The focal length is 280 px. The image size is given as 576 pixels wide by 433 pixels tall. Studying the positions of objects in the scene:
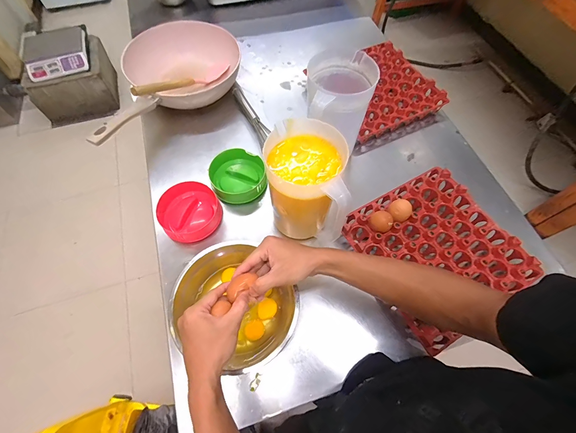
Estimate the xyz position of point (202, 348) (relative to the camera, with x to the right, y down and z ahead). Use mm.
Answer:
(-102, 157, 338)

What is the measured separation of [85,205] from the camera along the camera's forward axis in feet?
5.12

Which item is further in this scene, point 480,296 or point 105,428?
point 105,428

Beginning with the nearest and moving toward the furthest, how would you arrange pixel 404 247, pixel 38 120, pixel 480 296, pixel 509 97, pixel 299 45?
1. pixel 480 296
2. pixel 404 247
3. pixel 299 45
4. pixel 38 120
5. pixel 509 97

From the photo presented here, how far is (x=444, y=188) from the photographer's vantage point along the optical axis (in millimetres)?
637

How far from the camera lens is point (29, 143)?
5.825 ft

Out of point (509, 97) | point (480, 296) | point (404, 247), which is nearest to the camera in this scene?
point (480, 296)

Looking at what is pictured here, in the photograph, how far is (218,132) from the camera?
0.75 m

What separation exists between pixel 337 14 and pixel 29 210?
6.107 feet

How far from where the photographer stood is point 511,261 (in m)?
0.57

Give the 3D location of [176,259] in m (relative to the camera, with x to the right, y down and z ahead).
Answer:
(-0.234, 0.090, 0.591)

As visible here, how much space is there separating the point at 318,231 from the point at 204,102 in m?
0.48

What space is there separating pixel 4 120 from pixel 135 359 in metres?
1.80

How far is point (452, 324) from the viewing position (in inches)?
14.68

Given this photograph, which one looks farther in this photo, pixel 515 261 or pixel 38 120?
pixel 38 120

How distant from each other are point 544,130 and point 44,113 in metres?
3.21

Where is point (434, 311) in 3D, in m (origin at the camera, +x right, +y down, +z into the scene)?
(0.196, 0.126, 0.376)

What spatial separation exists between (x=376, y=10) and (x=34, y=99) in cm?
252.0

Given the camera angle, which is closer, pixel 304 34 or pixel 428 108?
pixel 428 108

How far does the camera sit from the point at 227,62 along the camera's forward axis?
83.1 centimetres

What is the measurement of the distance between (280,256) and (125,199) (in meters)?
1.43

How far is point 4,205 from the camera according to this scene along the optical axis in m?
1.61

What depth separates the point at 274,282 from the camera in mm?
393
